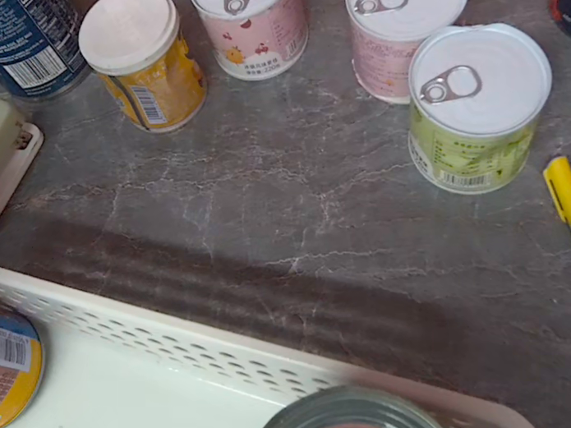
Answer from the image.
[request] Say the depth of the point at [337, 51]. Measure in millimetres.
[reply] 409 mm or so.
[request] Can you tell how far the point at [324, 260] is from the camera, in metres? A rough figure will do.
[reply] Close to 0.34 m.
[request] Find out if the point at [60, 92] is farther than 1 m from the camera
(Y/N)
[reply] N
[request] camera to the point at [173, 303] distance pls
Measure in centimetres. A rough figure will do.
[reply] 35 cm or so.
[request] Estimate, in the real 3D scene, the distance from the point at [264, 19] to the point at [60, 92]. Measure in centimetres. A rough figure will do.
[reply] Approximately 18 cm.
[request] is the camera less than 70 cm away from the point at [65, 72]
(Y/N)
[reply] Y
